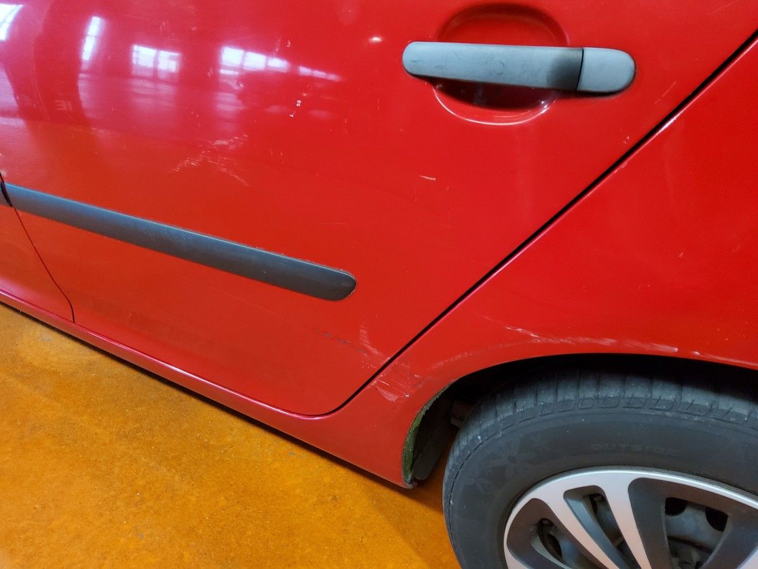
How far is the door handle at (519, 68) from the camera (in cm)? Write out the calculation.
Opposite edges: (402, 63), (634, 72)
Real size ≈ 20.4 cm
Apparent size = √((634 − 402)² + (72 − 63)²) = 232 px
Focal length ≈ 570 px
Distance from the camera = focal length × real size ÷ apparent size = 570 × 20.4 ÷ 232 = 50.1 cm
